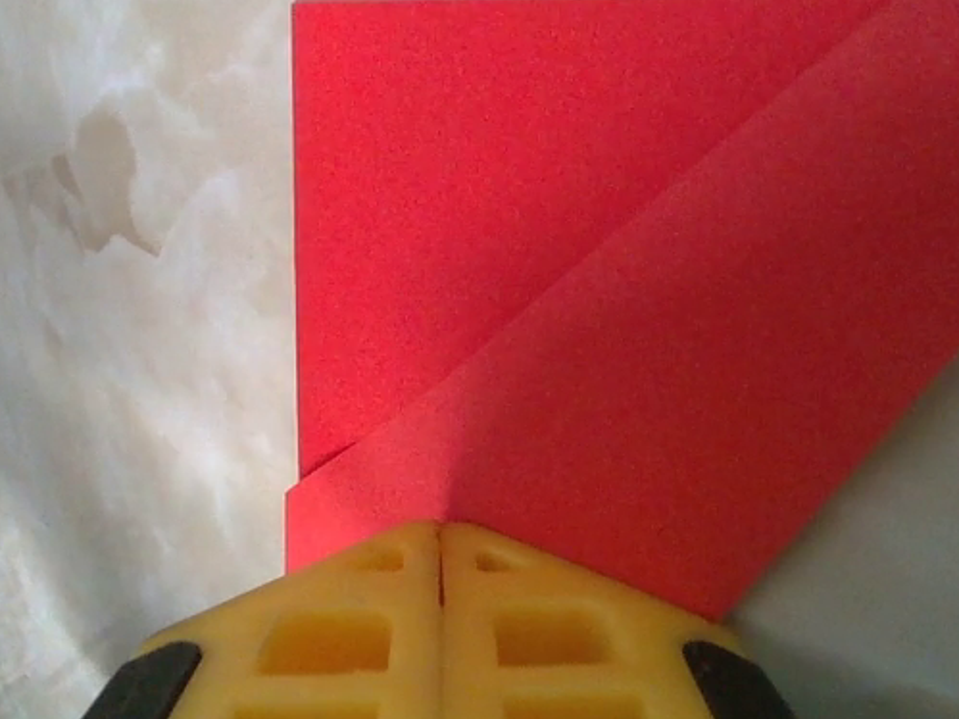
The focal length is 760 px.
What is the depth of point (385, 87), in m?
0.083
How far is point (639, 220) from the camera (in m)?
0.067
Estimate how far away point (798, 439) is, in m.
0.061
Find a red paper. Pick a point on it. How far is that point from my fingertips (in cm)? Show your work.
Where the fingertips would meet: pixel (439, 563), depth ≈ 9.3 cm
Red paper: pixel (654, 427), depth ≈ 7.0 cm
Forward = object depth - fingertip depth = 7.0 - 9.3 = -2.3 cm
Right of the fingertips ≈ 2.0 cm
Down from the fingertips ≈ -2.1 cm
Distance = sqrt(forward^2 + right^2 + down^2) = sqrt((-2.3)^2 + 2.0^2 + (-2.1)^2) = 3.7 cm
